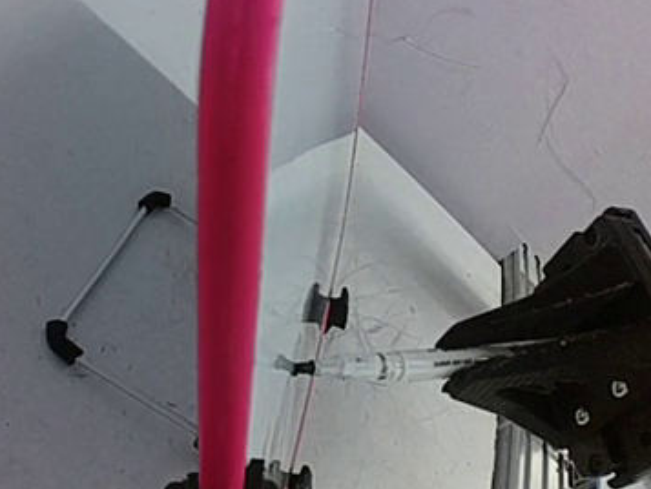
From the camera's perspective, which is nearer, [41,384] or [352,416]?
[41,384]

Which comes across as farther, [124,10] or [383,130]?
[383,130]

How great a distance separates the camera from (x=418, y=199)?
0.731m

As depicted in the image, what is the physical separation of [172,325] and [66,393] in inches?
3.60

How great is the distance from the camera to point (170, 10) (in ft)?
1.995

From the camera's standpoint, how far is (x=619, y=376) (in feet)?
0.659

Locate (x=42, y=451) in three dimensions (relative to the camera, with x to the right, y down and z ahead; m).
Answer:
(-0.134, 0.104, 0.270)

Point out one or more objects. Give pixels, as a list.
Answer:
- thin wire stand (106, 289)

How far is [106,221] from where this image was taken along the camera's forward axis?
385 mm

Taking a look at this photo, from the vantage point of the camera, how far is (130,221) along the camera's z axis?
1.312 feet

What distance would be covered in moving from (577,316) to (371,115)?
1.928ft

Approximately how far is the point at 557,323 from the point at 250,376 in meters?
0.160

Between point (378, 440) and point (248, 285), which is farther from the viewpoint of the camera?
point (378, 440)

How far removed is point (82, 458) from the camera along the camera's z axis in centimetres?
28.3

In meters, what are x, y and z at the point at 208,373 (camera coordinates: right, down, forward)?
(-0.013, 0.015, 0.069)

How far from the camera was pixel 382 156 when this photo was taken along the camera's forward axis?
2.412ft

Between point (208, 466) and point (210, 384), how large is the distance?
0.61 inches

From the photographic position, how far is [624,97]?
26.47 inches
